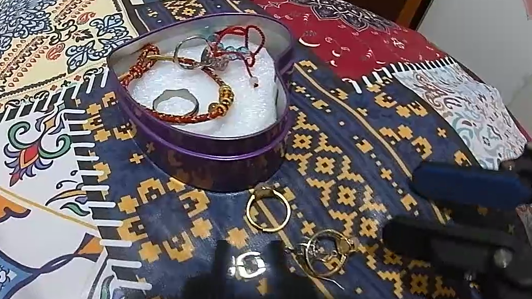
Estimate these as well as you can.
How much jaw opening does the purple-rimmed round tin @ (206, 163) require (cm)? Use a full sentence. The purple-rimmed round tin @ (206, 163) is roughly 6.8 centimetres across.
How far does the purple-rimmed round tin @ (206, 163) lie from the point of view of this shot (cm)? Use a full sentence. From where the picture was taken, the purple-rimmed round tin @ (206, 163) is about 12.5 centimetres away.
